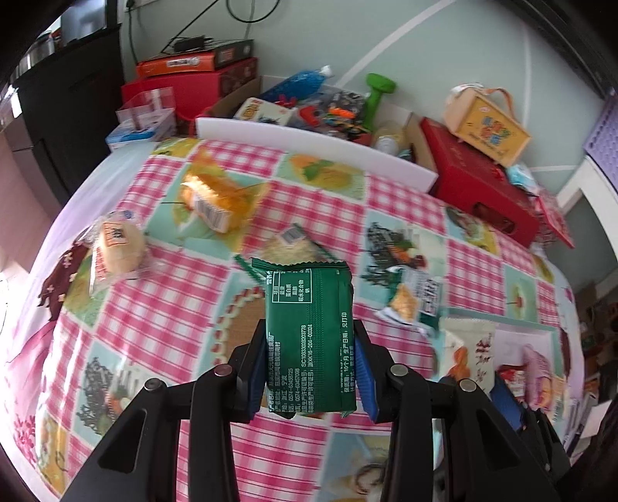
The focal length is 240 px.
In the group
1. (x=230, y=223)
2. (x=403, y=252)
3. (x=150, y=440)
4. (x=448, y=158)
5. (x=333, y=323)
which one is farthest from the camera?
(x=448, y=158)

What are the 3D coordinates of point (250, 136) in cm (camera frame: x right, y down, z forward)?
(-9.0, -20.2, 32.4)

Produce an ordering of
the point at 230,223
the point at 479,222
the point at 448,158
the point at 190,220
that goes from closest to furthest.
the point at 230,223 < the point at 190,220 < the point at 479,222 < the point at 448,158

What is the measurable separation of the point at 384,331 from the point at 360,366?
0.475 feet

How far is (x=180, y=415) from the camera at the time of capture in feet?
0.207

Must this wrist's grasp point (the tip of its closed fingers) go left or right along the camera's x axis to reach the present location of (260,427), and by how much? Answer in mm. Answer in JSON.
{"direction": "left", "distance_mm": 39}

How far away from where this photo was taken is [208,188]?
0.203 metres

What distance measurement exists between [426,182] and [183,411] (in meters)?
0.404

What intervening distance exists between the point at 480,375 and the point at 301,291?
0.150 metres

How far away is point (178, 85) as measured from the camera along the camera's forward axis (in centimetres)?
34.1

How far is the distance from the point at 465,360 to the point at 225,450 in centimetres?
16.1

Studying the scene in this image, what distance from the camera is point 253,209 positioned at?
21.8 centimetres

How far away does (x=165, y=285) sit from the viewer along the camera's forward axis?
0.206 metres

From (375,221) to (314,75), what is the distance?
1.306 ft

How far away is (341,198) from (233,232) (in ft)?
0.450

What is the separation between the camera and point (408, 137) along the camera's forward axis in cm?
49.0

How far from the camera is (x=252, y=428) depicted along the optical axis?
0.522 feet

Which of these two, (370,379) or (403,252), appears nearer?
(370,379)

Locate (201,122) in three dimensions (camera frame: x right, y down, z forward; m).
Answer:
(-0.178, -0.239, 0.316)

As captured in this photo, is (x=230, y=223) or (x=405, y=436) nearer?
(x=405, y=436)

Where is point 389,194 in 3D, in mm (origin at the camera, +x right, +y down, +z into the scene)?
(112, -97, 303)

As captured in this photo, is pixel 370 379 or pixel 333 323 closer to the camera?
pixel 370 379

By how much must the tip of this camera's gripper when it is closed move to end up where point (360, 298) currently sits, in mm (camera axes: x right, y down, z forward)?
(54, -1, 105)

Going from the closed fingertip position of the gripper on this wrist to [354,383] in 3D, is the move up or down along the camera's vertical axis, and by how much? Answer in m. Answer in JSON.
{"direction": "down", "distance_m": 0.018}

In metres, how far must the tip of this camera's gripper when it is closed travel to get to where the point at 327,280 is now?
0.035

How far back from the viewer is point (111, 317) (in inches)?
7.00

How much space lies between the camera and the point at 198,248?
23.2 centimetres
